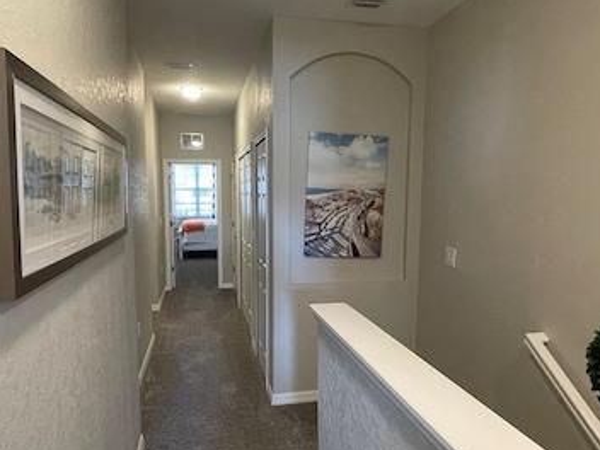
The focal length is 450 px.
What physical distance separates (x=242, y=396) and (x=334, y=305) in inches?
65.5

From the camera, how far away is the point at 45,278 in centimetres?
96

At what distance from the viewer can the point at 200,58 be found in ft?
12.9

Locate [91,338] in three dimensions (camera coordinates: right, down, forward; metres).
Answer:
(-0.70, 0.38, 1.48)

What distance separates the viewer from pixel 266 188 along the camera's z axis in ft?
10.9

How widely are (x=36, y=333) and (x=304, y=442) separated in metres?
2.09

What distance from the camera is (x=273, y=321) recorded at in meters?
3.17

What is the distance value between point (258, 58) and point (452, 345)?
267 cm

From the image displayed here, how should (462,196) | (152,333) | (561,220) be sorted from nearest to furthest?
(561,220) → (462,196) → (152,333)

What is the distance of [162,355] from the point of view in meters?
4.03

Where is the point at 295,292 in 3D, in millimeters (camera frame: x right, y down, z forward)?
(-31, 486, 3157)

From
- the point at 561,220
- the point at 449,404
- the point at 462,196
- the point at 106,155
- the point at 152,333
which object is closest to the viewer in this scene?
the point at 449,404

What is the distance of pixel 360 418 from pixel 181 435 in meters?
1.72

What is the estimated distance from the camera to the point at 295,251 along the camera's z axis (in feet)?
10.3

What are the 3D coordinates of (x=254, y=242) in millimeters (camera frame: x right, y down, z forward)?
(-411, 170, 4050)

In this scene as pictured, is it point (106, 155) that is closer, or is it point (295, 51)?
point (106, 155)

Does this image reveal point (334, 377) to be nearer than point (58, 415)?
No

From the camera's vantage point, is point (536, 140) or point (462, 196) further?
point (462, 196)

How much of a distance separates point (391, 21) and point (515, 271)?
1865 millimetres

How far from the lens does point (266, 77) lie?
3.27 meters

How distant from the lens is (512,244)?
2328 mm

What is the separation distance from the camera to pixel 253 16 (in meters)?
3.01

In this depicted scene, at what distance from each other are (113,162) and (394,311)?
90.5 inches
